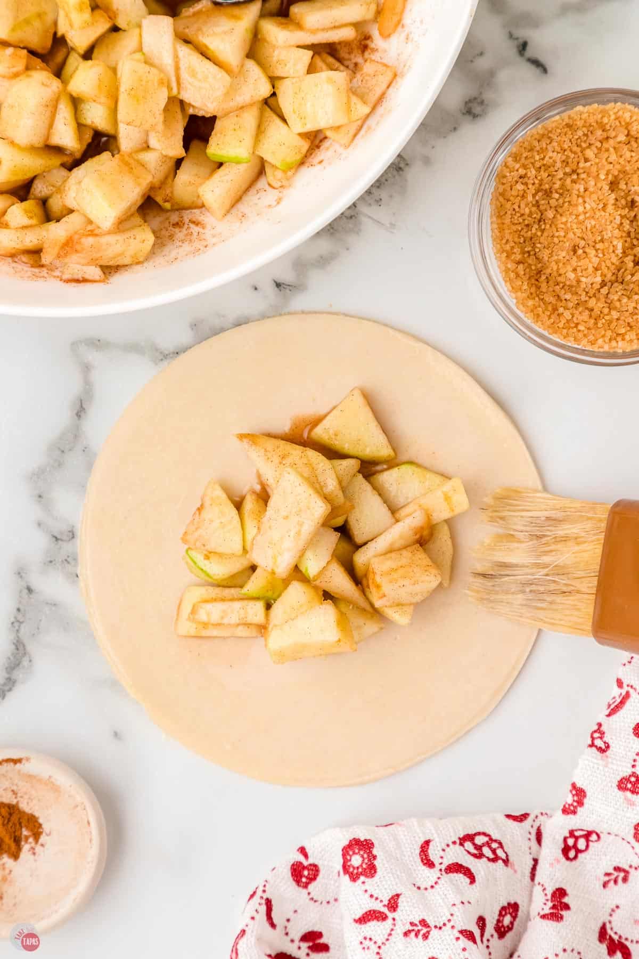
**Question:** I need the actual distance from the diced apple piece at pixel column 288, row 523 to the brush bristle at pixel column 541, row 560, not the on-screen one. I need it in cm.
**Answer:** 7.5cm.

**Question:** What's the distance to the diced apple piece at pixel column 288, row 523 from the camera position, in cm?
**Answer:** 35.7cm.

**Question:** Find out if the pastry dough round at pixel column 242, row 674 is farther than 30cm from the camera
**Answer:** Yes.

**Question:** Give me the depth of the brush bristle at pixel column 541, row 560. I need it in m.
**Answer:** 0.369m.

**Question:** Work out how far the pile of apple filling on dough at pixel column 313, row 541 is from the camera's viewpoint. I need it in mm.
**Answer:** 367mm.

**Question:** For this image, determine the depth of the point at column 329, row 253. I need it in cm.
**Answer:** 38.1cm.

